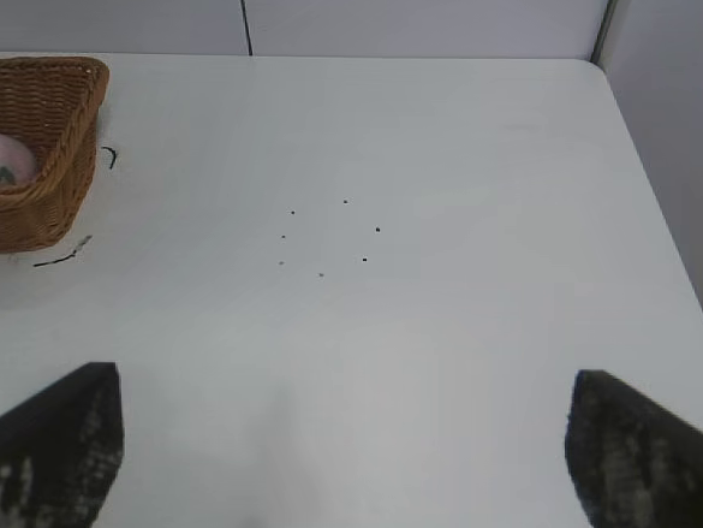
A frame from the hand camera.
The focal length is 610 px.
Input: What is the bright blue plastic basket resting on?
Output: The basket is actually brown and woven, and it rests on a white tabletop.
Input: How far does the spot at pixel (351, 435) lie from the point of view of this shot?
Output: ~378 mm
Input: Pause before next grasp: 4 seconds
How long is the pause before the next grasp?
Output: The pause before the next grasp is 4 seconds.
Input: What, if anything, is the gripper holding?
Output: The gripper isn't holding anything.
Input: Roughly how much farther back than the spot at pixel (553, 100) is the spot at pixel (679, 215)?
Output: ~135 mm
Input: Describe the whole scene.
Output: A mostly bare white tabletop has a brown woven basket at its left edge, with a rounded pinkish object partly visible inside. Small dark dots are scattered near the middle of the surface, and there are dark marks near the basket. Two dark gripper fingers reach in from the lower corners, and grey panels stand behind the table.
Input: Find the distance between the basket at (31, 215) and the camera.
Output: ~446 mm
